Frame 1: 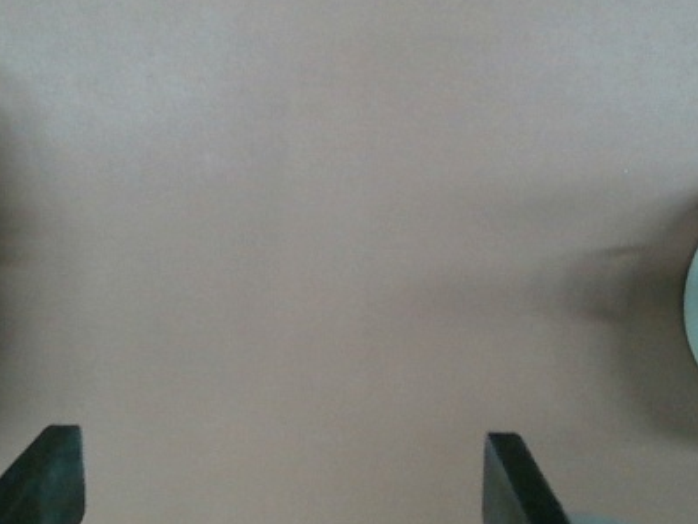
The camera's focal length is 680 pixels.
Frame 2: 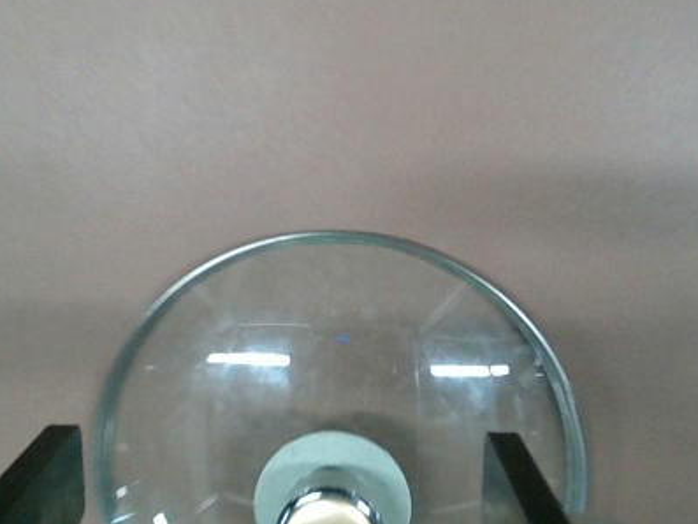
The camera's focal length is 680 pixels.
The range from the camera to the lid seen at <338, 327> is 33.1 centimeters.
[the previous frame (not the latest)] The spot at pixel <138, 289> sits 63.1 centimeters from the camera.
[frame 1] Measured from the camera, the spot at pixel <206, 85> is 59.5 centimeters away.
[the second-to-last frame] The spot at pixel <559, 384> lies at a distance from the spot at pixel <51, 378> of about 48.2 centimeters.
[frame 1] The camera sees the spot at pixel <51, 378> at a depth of 64.6 centimeters.
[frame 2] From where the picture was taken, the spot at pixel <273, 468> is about 31.1 centimeters away.
